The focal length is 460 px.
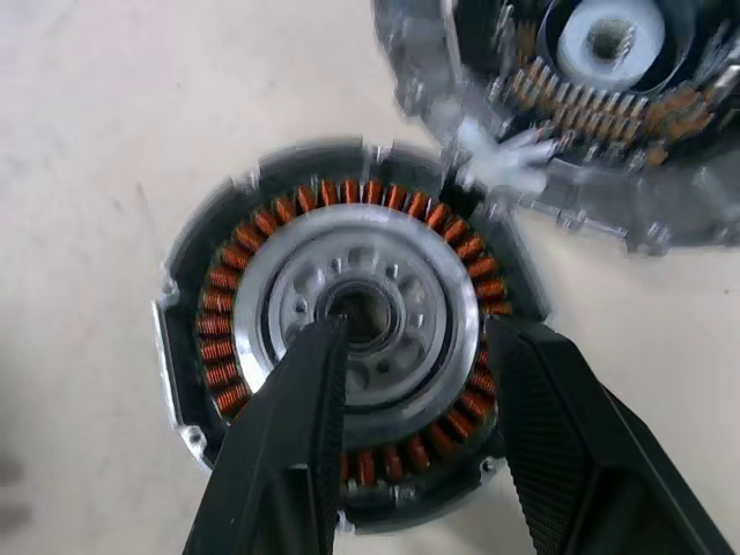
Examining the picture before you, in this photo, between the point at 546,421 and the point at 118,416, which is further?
the point at 118,416

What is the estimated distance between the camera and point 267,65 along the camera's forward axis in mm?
164

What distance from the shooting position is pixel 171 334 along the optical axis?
0.10m

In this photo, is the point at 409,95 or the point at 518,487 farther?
the point at 409,95

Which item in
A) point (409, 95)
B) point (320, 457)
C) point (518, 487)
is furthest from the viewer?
point (409, 95)

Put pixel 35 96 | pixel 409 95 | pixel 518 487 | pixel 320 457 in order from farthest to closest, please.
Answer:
pixel 35 96
pixel 409 95
pixel 518 487
pixel 320 457

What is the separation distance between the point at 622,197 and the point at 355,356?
69 mm

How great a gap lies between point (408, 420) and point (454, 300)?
3.2 cm

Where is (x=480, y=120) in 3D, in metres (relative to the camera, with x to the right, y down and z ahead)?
(0.026, -0.037, 0.105)

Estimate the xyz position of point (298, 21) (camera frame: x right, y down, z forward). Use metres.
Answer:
(-0.025, -0.098, 0.171)

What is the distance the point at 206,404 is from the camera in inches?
4.15

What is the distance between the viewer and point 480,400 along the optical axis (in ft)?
0.36

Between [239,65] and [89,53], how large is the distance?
0.05m

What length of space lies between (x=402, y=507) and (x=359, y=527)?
11 millimetres

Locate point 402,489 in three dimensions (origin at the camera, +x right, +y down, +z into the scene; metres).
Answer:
(0.008, 0.046, 0.102)

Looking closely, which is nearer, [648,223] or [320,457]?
[320,457]

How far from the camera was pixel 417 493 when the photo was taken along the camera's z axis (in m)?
0.10

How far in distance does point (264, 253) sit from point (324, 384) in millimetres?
55

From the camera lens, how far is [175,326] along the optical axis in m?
0.11

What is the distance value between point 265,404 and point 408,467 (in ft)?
0.17

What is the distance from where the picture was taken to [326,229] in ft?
0.39

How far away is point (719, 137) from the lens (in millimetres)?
81

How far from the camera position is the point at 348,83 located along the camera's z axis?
16.3 cm
